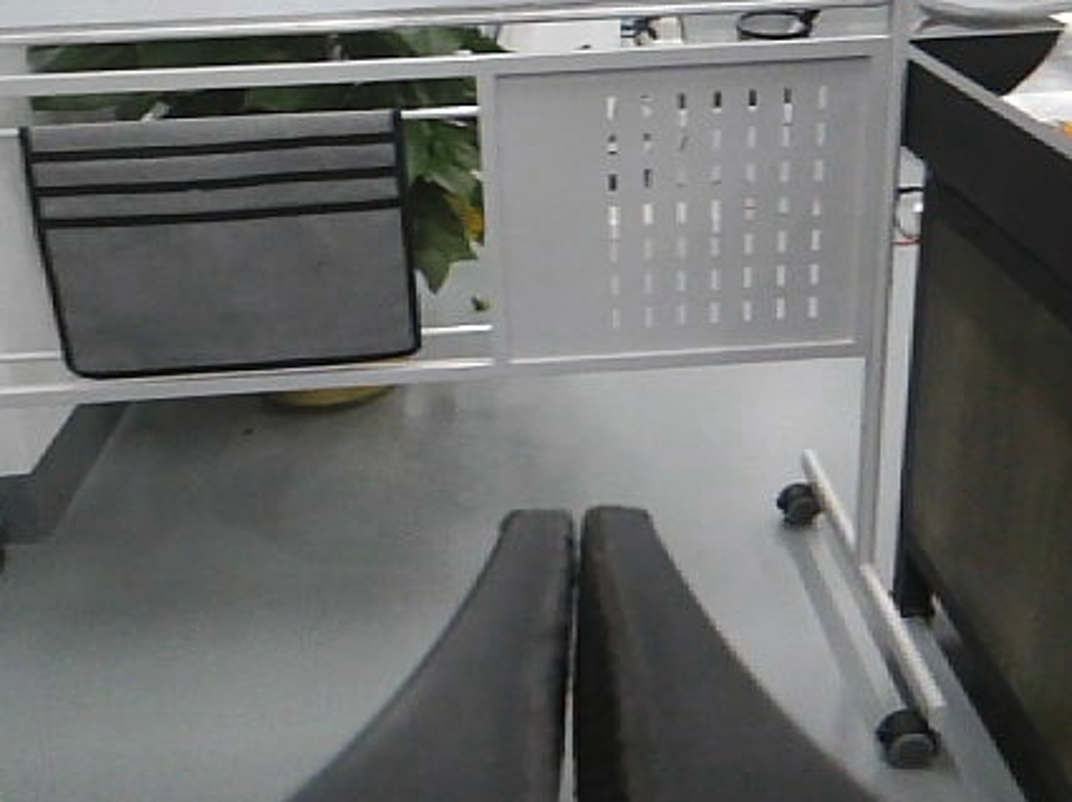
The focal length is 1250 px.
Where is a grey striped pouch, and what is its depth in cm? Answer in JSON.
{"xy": [208, 240], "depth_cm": 136.2}
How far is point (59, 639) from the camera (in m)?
1.669
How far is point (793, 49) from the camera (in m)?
1.279
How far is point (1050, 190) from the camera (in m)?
1.137
